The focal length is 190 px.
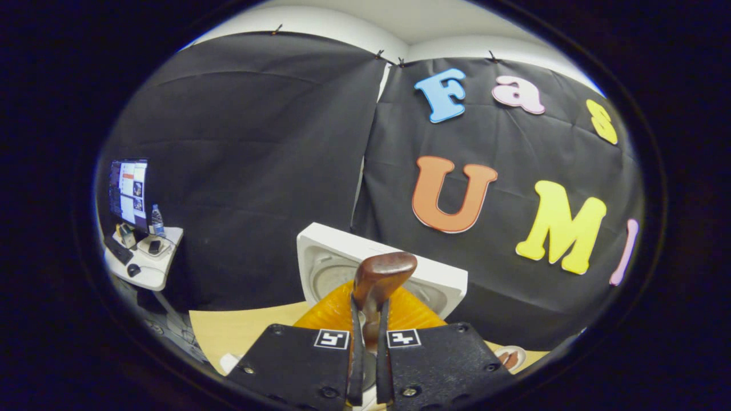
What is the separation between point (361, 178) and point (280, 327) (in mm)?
774

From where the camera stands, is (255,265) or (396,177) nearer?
(396,177)

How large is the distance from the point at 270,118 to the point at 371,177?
68.3 cm

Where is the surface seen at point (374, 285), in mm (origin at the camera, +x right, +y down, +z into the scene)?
(4, 45, 88)

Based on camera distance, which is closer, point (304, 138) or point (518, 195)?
point (518, 195)

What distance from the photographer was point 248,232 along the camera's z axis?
87.8 cm

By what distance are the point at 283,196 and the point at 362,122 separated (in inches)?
21.03

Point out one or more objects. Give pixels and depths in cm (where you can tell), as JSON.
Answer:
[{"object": "bottle", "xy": [157, 220]}, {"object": "brown spoon", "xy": [380, 279], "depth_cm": 8.6}, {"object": "small plate", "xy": [511, 357]}]

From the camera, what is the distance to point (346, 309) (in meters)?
0.10

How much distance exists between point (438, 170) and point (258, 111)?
3.254ft

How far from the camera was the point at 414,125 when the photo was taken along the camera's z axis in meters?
0.69

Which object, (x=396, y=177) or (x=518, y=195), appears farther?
(x=396, y=177)

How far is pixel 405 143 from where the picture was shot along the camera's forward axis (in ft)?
2.31

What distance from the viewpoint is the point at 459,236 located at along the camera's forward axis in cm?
59.1

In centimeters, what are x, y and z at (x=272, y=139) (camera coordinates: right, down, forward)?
(-49.9, -42.2, 81.3)

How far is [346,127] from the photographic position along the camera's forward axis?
2.407 ft

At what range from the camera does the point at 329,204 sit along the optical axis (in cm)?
76.6

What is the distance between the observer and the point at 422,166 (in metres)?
0.68
